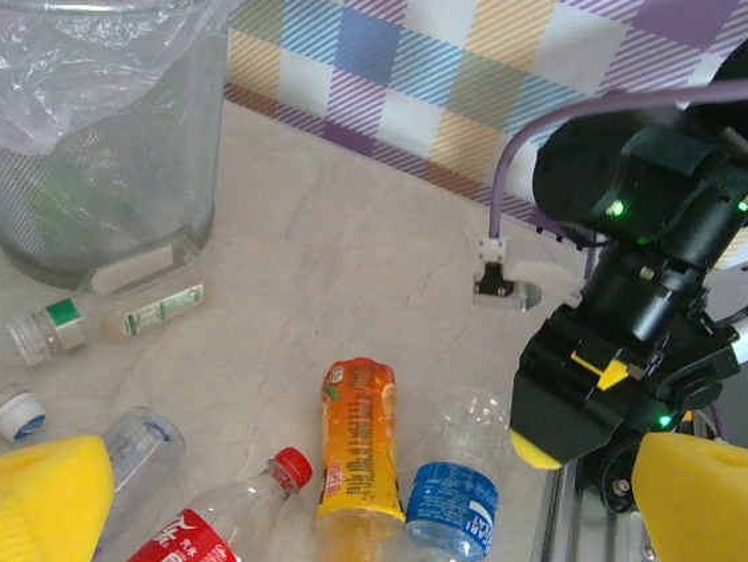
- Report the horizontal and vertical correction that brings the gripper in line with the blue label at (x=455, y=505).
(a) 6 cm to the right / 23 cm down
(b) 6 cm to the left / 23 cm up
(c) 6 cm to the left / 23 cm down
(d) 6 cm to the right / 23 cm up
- (a)
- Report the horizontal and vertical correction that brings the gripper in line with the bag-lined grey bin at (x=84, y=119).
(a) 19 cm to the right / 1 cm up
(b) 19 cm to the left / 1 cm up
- (b)
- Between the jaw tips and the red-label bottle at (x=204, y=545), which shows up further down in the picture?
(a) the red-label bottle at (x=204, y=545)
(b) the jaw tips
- (a)
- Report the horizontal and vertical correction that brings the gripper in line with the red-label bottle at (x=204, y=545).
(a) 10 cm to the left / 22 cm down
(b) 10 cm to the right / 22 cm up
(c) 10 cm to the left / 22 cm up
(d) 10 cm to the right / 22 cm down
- (a)
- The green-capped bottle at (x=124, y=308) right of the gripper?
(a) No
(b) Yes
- (a)
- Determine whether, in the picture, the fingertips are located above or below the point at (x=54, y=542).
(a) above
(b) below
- (a)
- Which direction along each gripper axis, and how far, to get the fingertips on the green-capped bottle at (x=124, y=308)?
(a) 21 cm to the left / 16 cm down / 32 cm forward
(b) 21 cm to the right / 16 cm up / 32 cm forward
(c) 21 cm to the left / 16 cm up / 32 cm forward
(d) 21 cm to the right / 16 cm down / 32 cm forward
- (a)
